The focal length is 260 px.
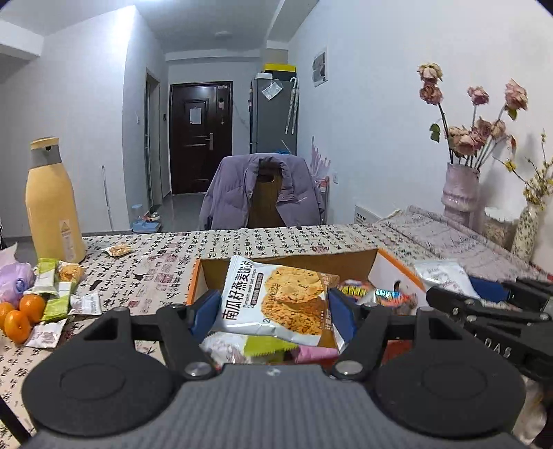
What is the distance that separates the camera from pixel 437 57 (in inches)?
30.16

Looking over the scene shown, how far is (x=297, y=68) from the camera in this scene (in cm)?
278.3

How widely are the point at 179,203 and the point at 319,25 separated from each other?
10.568 ft

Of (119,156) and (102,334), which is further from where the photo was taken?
(119,156)

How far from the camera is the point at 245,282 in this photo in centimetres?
15.5

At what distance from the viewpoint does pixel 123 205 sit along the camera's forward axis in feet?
8.10

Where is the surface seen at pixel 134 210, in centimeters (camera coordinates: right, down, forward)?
(-163.8, -23.0, 271.6)

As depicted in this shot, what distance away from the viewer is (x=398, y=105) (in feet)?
3.74

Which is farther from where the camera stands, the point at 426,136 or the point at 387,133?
the point at 387,133

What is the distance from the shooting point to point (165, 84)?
374.2 cm

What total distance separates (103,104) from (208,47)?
2.42 metres

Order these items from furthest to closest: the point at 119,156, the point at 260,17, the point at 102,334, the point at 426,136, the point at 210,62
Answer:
the point at 210,62, the point at 260,17, the point at 119,156, the point at 426,136, the point at 102,334

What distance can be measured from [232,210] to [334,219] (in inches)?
43.82

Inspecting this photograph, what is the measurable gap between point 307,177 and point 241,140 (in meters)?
3.65

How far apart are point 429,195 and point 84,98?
3.17 metres

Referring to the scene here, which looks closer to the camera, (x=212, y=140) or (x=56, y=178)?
(x=56, y=178)

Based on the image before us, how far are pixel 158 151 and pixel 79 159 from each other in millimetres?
1644

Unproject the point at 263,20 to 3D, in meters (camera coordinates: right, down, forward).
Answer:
(-0.144, -2.810, 2.612)

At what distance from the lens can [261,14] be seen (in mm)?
2435

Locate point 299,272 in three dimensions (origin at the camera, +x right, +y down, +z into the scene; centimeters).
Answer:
(1.6, 2.7, 16.3)

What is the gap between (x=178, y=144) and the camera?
4.34m

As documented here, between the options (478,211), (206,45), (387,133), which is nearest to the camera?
(478,211)

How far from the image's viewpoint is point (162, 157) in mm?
4069
